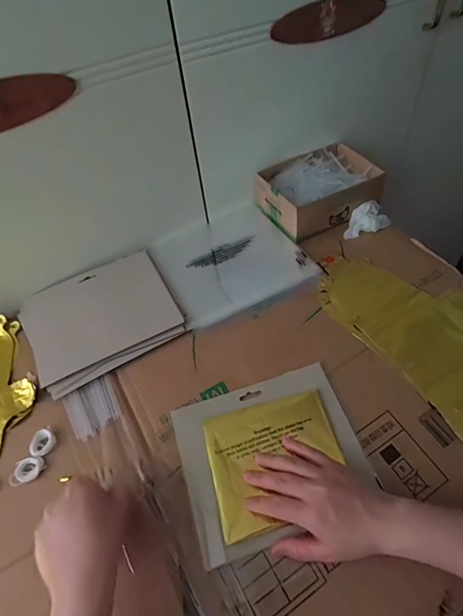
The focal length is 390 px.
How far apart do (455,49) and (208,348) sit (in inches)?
31.73

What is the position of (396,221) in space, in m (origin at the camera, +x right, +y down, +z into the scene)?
(0.554, -0.290, 1.278)

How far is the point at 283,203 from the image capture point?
622 mm

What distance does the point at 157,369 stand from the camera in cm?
52.6

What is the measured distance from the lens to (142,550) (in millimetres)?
406

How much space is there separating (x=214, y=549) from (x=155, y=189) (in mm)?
548

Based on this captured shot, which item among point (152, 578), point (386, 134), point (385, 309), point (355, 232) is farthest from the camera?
point (386, 134)

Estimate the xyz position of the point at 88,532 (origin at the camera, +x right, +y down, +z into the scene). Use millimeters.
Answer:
(-119, 188, 349)

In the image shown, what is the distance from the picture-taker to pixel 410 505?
0.37 metres

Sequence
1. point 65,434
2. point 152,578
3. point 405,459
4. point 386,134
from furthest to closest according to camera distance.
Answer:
point 386,134, point 65,434, point 405,459, point 152,578

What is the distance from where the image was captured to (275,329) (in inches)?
21.52

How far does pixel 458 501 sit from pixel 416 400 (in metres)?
0.11

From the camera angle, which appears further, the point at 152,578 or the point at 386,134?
the point at 386,134

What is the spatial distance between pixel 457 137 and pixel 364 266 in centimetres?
63.1

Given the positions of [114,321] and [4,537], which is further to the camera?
[114,321]

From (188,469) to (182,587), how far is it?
10.3 cm

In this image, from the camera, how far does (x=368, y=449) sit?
444 mm

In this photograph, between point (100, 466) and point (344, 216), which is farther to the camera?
point (344, 216)

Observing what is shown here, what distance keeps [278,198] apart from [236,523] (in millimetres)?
456

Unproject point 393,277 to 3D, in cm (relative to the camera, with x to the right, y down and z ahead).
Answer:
(24.4, -4.6, 58.1)

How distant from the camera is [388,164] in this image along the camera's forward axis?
1168 mm

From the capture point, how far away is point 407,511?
0.37 meters

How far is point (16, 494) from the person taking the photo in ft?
1.46
